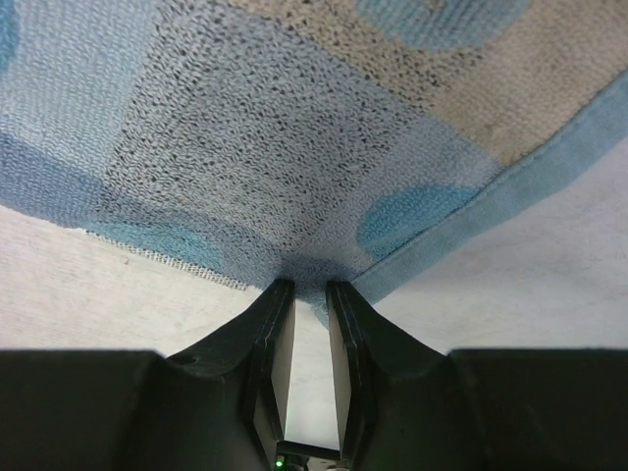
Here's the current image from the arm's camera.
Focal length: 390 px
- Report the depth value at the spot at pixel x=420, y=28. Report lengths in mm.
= 76
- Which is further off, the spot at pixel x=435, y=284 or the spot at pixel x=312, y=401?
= spot at pixel x=312, y=401
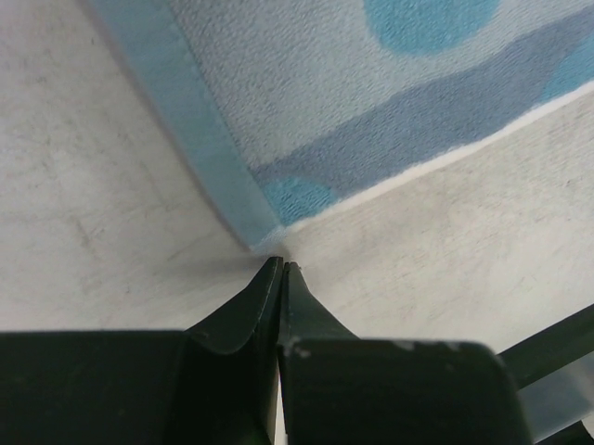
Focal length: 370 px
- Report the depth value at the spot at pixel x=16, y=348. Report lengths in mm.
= 32
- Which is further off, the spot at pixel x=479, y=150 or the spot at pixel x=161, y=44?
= spot at pixel x=479, y=150
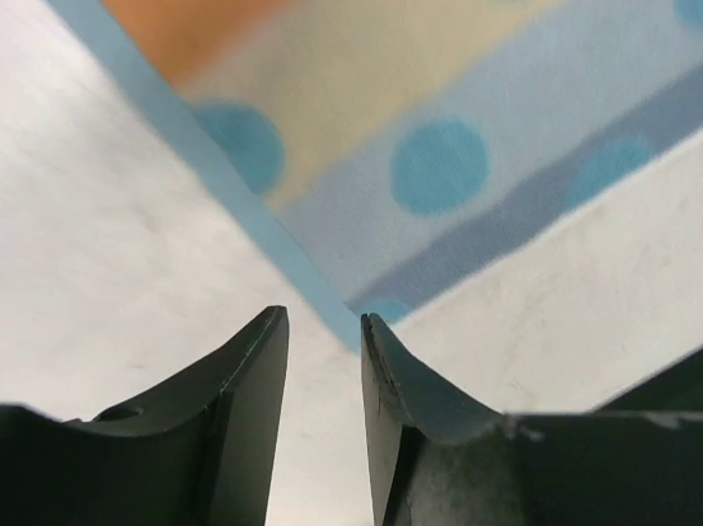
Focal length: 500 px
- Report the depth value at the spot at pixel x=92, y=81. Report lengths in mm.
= 179
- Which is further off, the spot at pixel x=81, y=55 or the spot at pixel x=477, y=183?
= spot at pixel x=477, y=183
